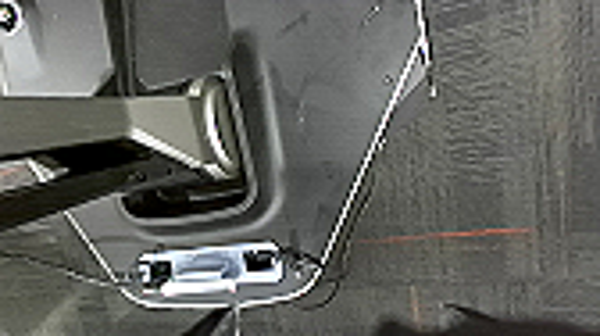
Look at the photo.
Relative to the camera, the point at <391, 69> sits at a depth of 36.3 centimetres.
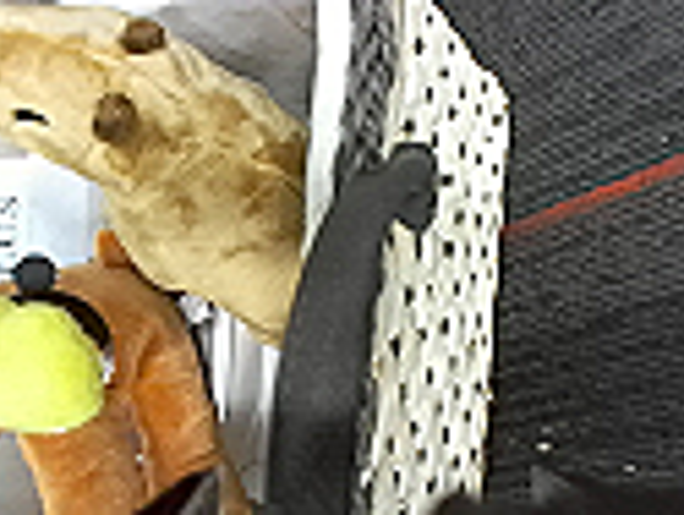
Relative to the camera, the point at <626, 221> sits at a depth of 24.5 centimetres.
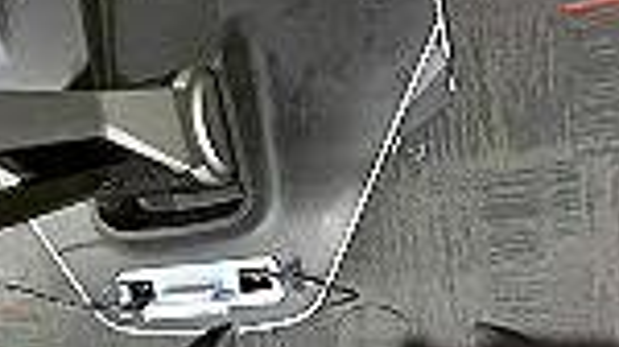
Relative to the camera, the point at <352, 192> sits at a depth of 39.3 centimetres.
